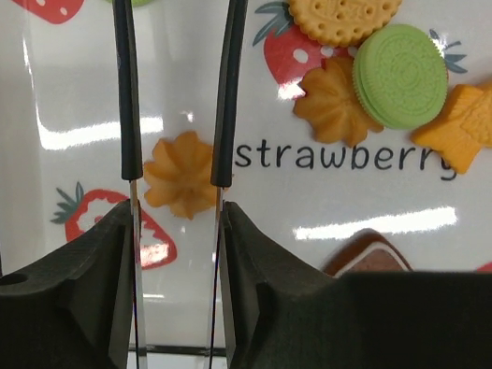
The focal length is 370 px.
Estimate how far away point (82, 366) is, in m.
0.073
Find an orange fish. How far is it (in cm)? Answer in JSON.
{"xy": [459, 133], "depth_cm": 15.9}
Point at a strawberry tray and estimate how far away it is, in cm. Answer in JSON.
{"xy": [311, 193], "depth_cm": 18.1}
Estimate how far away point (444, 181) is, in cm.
17.6
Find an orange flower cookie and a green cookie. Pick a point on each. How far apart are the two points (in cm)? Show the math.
Orange flower cookie: at (337, 117), depth: about 16.3 cm
Green cookie: at (399, 69), depth: about 15.0 cm
Gap in the image plane: about 2.8 cm
Depth gap = 16.3 - 15.0 = 1.3 cm
Straight-line distance = sqrt(gap in the image plane^2 + depth gap^2) = sqrt(2.8^2 + 1.3^2) = 3.1 cm
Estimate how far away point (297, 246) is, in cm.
18.7
